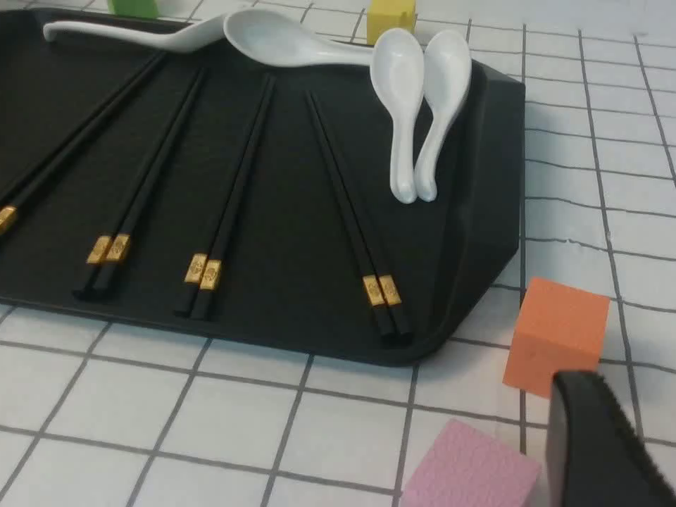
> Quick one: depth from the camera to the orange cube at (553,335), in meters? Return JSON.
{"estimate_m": 0.256}
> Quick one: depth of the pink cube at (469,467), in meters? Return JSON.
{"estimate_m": 0.231}
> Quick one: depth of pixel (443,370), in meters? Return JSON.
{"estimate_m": 0.290}
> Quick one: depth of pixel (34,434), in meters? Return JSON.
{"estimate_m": 0.281}
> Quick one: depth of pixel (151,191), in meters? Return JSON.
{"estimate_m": 0.394}
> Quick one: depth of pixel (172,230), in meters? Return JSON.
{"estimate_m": 0.367}
